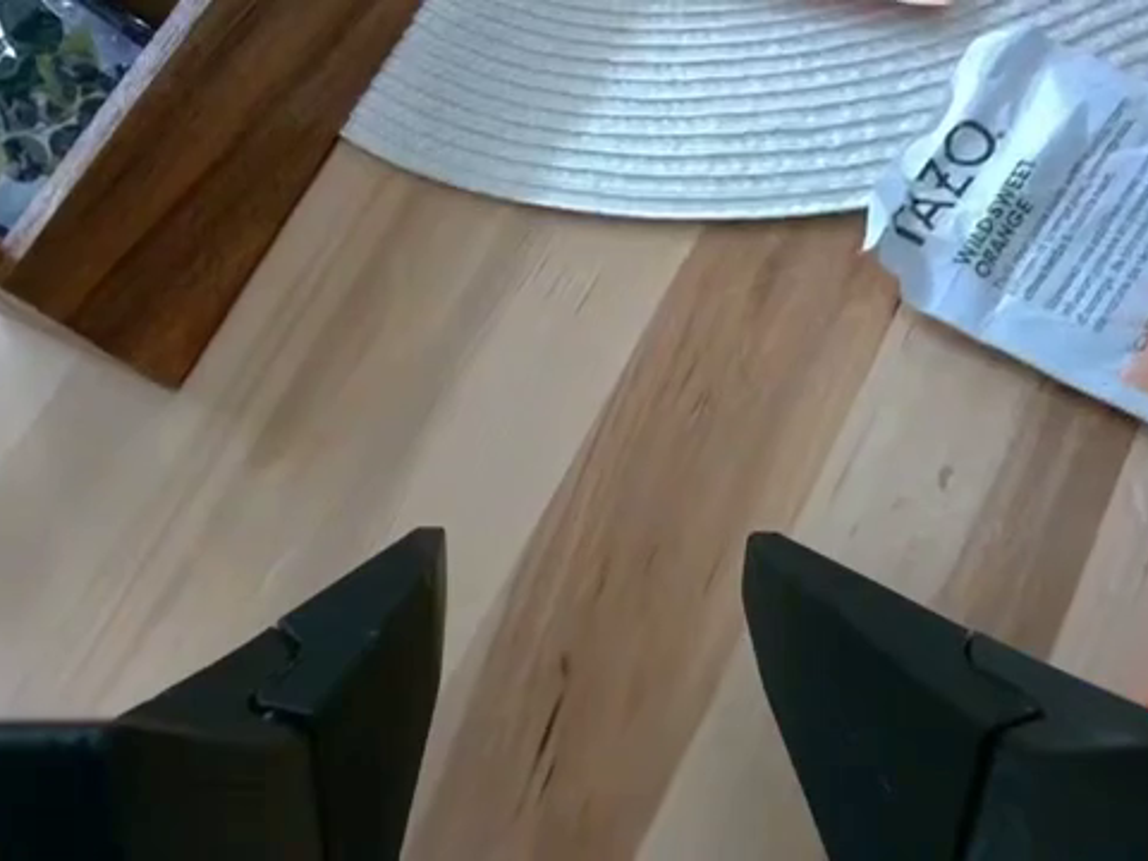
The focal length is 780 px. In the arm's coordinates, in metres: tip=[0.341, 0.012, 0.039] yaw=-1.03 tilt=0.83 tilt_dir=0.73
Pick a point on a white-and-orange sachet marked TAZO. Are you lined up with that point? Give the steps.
White-and-orange sachet marked TAZO: pixel (1108, 226)
Going straight down, the gripper lands at: (637, 633)
Offset right in the image: about 0.095 m
Offset up in the image: about 0.069 m
Image right, in the arm's axes = (cos(yaw), sin(yaw)) = (cos(-1.03), sin(-1.03)) = (0.515, -0.857)
Image up, in the arm's axes = (-sin(yaw), cos(yaw)) = (0.857, 0.515)
Move = offset right * image right + offset up * image up = 0.095 * (0.515, -0.857) + 0.069 * (0.857, 0.515) = (0.108, -0.046) m
Target = tip + move = (0.341, 0.012) + (0.108, -0.046) = (0.449, -0.034) m
Distance to move = sqrt(0.108^2 + (-0.046)^2) = 0.117 m
Lined up (within 0.02 m)? 0.117 >= 0.02, so no
